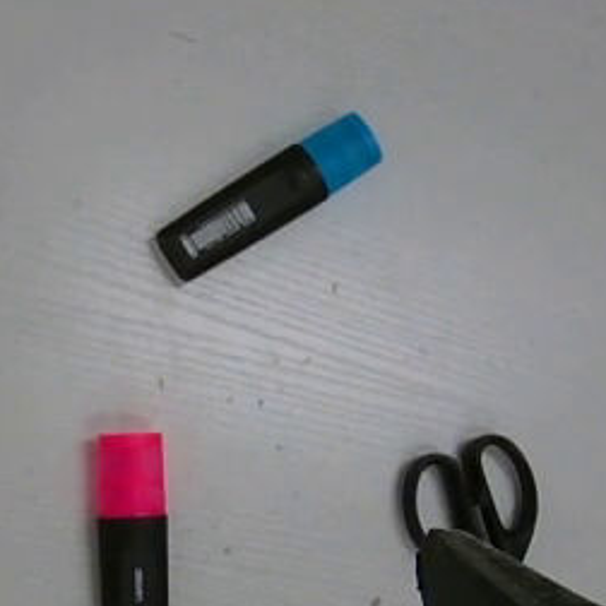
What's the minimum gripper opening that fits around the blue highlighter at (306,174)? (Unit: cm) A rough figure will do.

3 cm

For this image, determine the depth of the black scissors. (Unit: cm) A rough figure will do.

41 cm

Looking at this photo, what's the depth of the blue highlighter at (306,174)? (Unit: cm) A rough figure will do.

39 cm

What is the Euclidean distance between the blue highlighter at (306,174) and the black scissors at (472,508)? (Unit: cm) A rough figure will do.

16 cm

